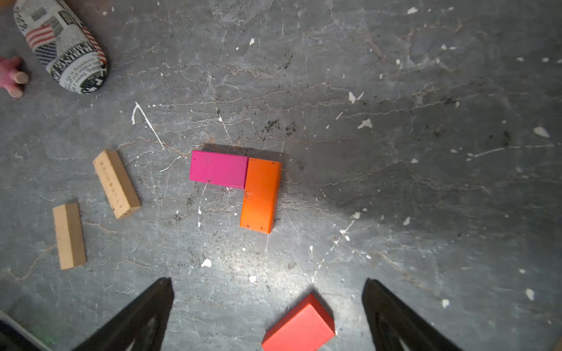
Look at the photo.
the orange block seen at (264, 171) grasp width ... 0.030 m
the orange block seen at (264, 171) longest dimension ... 0.059 m
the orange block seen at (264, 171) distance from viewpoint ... 0.176 m
